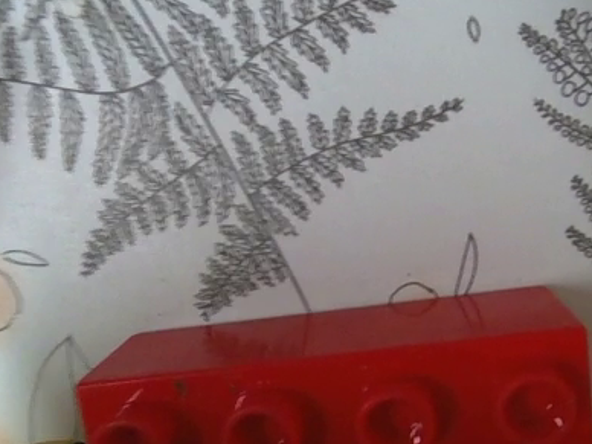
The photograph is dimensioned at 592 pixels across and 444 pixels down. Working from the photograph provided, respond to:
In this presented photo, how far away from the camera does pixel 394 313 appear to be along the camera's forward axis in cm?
8.4

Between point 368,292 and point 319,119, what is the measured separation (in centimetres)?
2.6

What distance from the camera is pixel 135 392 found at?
0.077m

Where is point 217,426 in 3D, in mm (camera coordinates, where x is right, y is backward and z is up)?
(-10, -76, -26)

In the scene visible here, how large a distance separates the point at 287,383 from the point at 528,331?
0.030 meters

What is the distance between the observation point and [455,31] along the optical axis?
8.1 cm

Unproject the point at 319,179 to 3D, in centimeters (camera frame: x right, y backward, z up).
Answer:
(0.4, -8.7, 0.6)

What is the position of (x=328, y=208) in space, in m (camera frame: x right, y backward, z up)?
(0.005, -0.088, 0.002)

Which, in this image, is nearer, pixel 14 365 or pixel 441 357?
pixel 441 357

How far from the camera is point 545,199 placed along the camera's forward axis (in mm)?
83

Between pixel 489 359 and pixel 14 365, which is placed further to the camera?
pixel 14 365

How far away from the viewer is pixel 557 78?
0.080m

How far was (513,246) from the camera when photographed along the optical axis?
3.33 inches

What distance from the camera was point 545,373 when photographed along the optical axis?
67 millimetres

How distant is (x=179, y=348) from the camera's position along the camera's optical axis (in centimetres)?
8.5

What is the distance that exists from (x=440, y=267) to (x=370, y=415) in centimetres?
2.6

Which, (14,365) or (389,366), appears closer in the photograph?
(389,366)

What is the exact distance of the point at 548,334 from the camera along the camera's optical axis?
2.69 inches

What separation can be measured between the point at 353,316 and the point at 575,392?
0.104ft
